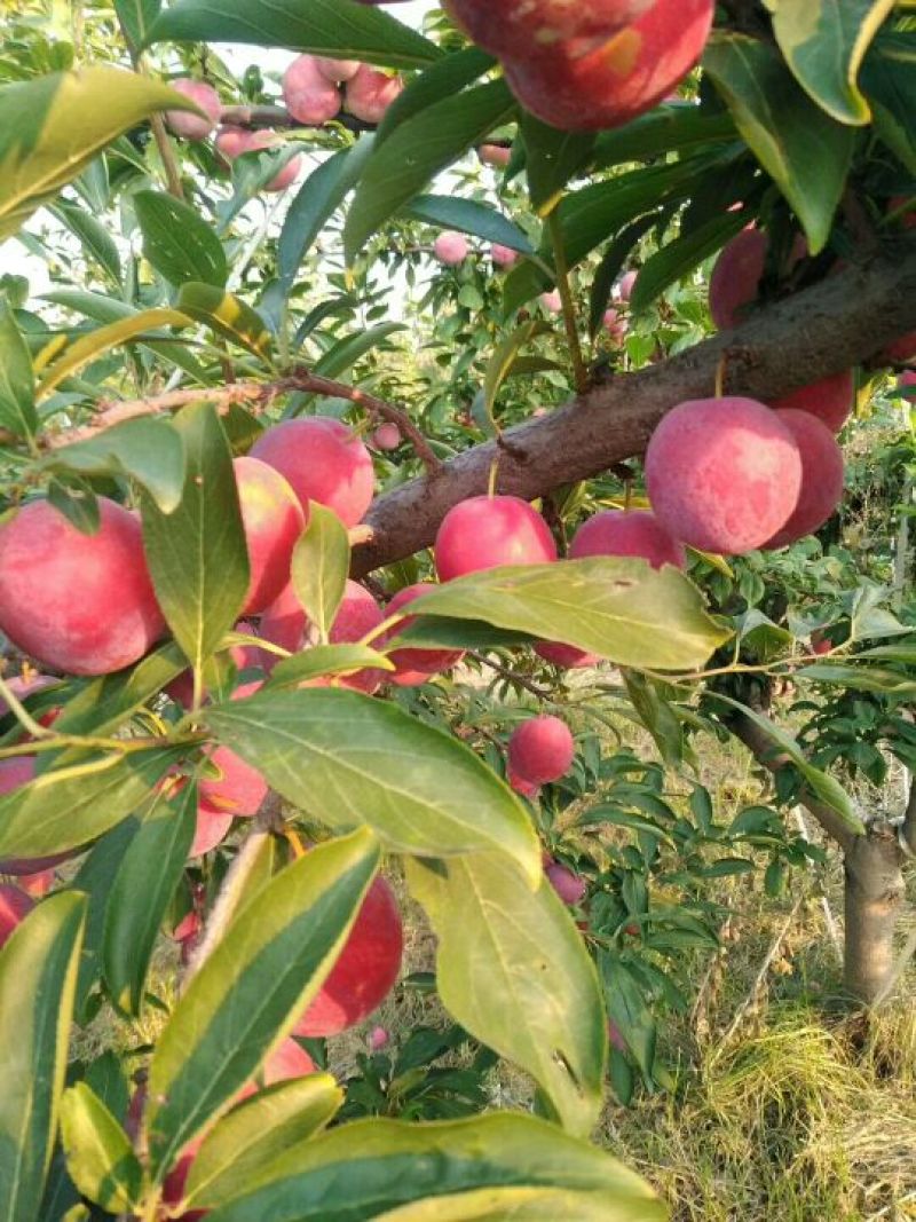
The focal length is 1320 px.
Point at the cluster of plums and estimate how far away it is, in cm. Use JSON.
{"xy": [299, 99], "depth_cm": 104.0}
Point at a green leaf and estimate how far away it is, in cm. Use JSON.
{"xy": [254, 990], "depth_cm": 30.2}
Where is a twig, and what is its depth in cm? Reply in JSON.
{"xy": [235, 885], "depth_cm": 34.4}
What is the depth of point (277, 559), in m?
0.401
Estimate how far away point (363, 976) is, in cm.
38.0
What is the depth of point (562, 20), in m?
0.277
